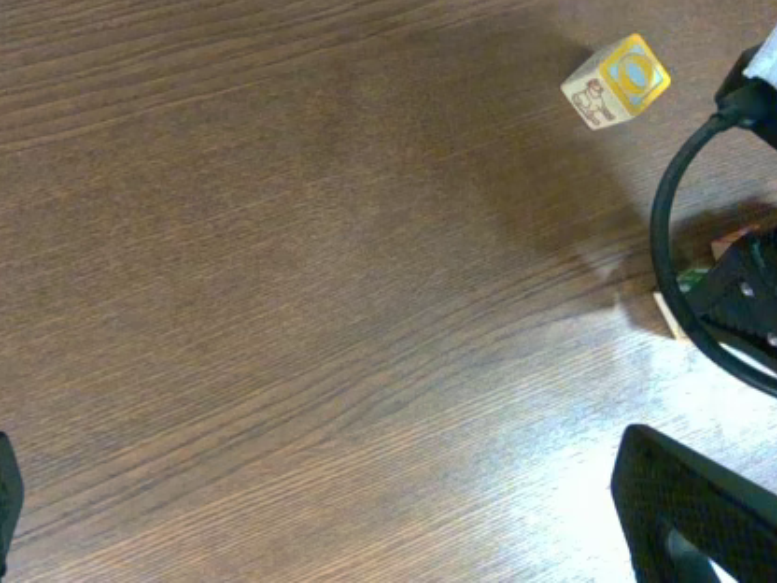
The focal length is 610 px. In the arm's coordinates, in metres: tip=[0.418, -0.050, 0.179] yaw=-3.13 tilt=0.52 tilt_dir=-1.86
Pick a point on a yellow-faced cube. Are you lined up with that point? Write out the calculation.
Yellow-faced cube: pixel (621, 81)
Where the gripper would land: (250, 336)
Gap right in the image ≈ 0.171 m
Gap up in the image ≈ 0.122 m
Image right, in the arm's axes = (cos(yaw), sin(yaw)) = (cos(-3.13), sin(-3.13)) = (-1.000, -0.012)
Image up, in the arm's axes = (-sin(yaw), cos(yaw)) = (0.012, -1.000)
Move = gap right × image right + gap up × image up = 0.171 × (-1.000, -0.012) + 0.122 × (0.012, -1.000) = (-0.170, -0.124) m
Target = tip + move = (0.418, -0.050) + (-0.170, -0.124) = (0.248, -0.174) m
Length of the move = √((-0.170)² + (-0.124)²) = 0.210 m
Lined up (within 0.02 m)? 0.210 ≥ 0.02, so no
